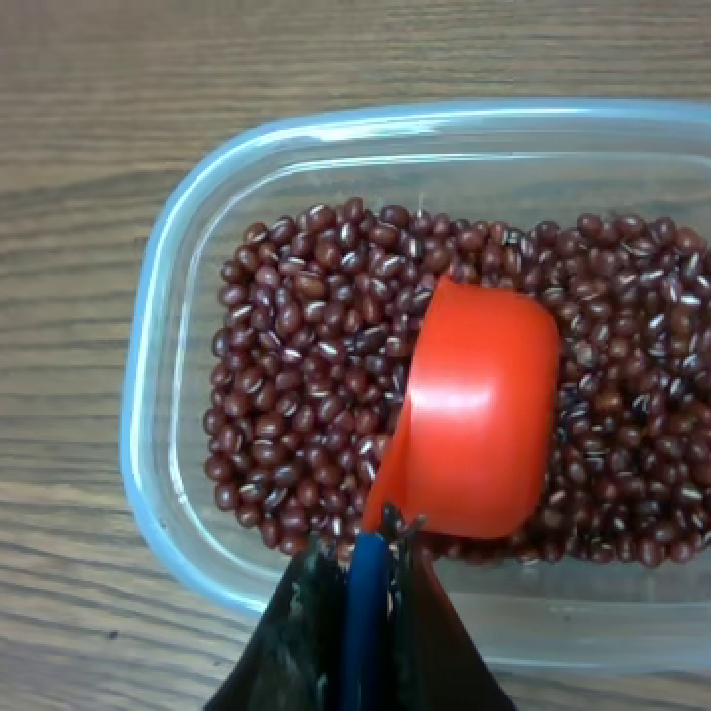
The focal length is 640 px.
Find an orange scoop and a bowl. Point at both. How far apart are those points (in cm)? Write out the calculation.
Orange scoop: at (463, 461), depth ~ 13.4 cm
Bowl: at (520, 160), depth ~ 15.2 cm
Difference in the image plane ~ 7.0 cm
Depth difference = 15.2 - 13.4 = 1.8 cm
Total distance = sqrt(difference in the image plane**2 + depth difference**2) = sqrt(7.0**2 + 1.8**2) = 7.2 cm
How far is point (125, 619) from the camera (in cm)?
21.1
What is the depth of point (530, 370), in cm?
13.7
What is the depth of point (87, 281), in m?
0.239
